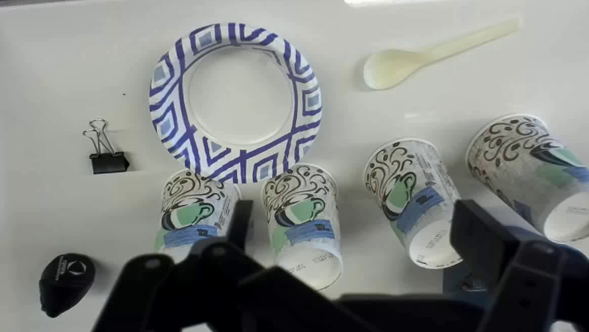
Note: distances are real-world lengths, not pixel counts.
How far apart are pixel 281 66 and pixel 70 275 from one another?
33.5cm

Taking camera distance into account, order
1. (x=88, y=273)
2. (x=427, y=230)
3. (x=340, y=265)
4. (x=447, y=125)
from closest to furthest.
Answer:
(x=427, y=230) < (x=340, y=265) < (x=447, y=125) < (x=88, y=273)

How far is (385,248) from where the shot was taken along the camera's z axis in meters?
0.486

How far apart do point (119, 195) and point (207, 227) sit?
5.41 inches

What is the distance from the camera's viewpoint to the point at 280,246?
0.331 meters

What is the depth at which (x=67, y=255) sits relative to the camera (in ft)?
1.429

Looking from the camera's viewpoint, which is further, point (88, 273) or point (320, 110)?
point (88, 273)

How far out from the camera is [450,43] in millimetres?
337

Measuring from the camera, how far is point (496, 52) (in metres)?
0.348

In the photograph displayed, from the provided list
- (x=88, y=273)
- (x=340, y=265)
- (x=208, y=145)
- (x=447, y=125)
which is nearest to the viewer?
(x=340, y=265)

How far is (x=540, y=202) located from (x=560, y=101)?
131 millimetres

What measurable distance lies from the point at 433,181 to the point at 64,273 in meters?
0.409

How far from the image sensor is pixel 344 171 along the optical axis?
0.411 m

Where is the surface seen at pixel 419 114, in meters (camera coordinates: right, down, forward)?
(0.126, -0.052, 0.379)

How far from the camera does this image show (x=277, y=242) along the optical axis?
33.6 cm

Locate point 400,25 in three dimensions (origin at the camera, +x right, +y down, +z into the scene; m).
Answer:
(0.094, -0.124, 0.328)

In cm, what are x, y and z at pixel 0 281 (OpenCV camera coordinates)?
(-37.6, 14.7, 46.5)

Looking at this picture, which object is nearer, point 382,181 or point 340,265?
point 340,265

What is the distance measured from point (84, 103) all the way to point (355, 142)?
0.880 feet

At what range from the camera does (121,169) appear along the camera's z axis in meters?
0.374

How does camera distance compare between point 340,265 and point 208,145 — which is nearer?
point 340,265

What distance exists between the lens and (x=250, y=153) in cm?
37.2

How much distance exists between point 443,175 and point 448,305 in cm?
27.9
